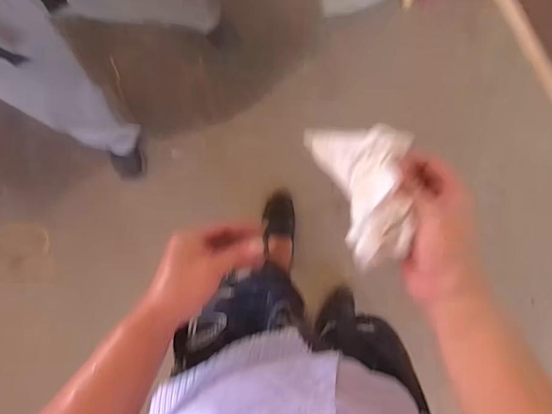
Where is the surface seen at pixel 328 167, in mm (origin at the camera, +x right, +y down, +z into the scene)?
(50, -37, 406)

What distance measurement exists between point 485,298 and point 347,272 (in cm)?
99.8

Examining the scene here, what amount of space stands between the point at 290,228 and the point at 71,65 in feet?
2.351

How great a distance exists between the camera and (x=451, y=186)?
0.359 m

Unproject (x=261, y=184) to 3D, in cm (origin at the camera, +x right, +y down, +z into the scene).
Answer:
(-4.7, -7.3, 140.7)

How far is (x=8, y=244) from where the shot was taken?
1420mm

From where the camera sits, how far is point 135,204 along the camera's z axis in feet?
4.806

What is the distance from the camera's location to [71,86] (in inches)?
37.49

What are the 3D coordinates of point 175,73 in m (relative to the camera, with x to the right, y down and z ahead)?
(-0.319, -0.422, 1.356)

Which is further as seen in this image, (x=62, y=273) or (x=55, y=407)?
(x=62, y=273)

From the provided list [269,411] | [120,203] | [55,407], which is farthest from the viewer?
[120,203]

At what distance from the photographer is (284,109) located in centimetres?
132.5

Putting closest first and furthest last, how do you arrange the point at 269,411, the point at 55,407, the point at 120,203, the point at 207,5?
the point at 269,411
the point at 55,407
the point at 207,5
the point at 120,203

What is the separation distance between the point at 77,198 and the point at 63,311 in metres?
0.437

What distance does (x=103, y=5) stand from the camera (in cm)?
68.7

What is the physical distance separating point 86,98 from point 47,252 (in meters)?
0.661

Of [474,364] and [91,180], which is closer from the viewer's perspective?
[474,364]

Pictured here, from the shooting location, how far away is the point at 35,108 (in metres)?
0.851

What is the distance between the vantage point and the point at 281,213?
1290mm

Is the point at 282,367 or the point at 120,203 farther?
the point at 120,203

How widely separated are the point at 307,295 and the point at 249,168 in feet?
1.473

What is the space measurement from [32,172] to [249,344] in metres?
1.301

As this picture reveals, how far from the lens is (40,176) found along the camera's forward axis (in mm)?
1525
